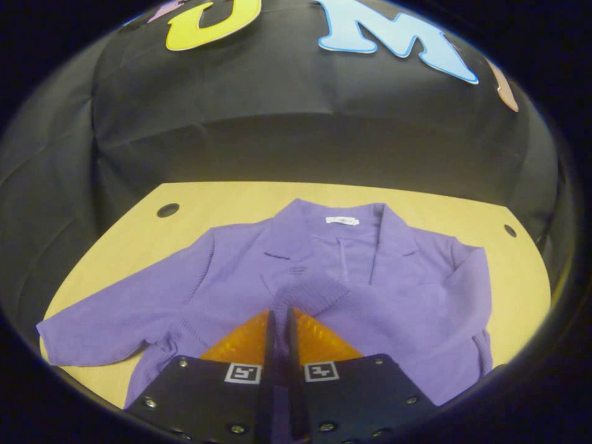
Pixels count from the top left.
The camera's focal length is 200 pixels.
Q1. Give me the range from the camera to the wooden tabletop at (229, 197). (in inches) Digits only.
A1. 15.4

Q2. Less than 8 in from the camera: is that where pixel (415, 190) is?
A2. No.

Q3. Give me the depth of pixel (234, 250). (in inches) Digits only.
A3. 10.2

Q4. Work out how far pixel (449, 227) is from the camera's viewpoint. (in inches) Digits only.
A4. 11.7

Q5. How much distance separates the camera from pixel (347, 240) (inches)? Digits only.
A5. 10.9

Q6. Pixel (334, 359) is how far from the camera (inches)? Digits only.
A6. 2.9

Q7. Verify: pixel (385, 298) has smaller depth from the camera than pixel (355, 259).
A7. Yes.

